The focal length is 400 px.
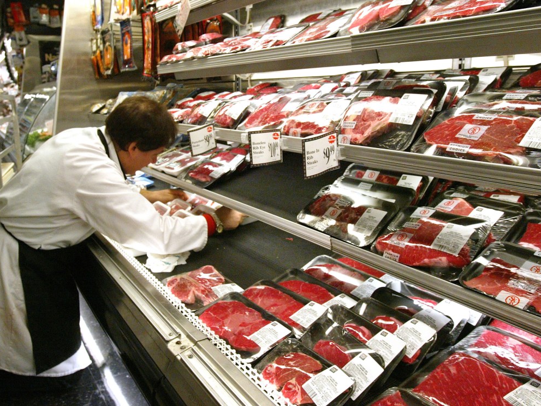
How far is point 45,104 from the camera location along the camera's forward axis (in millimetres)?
4724

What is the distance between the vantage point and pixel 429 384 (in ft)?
4.08

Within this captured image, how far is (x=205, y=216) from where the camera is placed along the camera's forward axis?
231cm

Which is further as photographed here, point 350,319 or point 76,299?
point 76,299

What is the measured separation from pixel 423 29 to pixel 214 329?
4.09 ft

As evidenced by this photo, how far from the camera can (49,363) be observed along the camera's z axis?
2.16m

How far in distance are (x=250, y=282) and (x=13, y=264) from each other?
1212mm

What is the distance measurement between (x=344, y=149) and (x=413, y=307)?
722 millimetres

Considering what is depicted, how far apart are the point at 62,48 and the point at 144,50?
4.03ft

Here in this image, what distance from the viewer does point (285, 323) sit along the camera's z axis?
5.00 feet

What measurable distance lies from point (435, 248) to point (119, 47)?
3.39 m

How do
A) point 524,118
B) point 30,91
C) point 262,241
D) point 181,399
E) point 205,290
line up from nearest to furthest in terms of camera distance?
point 524,118 → point 181,399 → point 205,290 → point 262,241 → point 30,91

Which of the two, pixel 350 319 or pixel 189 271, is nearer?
pixel 350 319

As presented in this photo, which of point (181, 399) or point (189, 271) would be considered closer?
point (181, 399)

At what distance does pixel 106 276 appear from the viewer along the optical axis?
6.78 ft

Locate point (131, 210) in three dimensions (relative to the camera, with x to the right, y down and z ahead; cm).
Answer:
(-66, 4, 186)

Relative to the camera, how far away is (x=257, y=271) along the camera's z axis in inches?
78.9

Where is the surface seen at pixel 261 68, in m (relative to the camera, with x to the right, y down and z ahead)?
(-0.06, -0.83, 2.43)

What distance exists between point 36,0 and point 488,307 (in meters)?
7.20

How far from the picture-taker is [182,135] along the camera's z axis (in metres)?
3.24

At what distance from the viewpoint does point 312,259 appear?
6.74ft

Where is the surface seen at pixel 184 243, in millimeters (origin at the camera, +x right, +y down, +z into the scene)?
(-452, 214, 2059)

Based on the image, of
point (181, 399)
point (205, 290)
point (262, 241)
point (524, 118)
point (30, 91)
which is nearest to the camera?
point (524, 118)
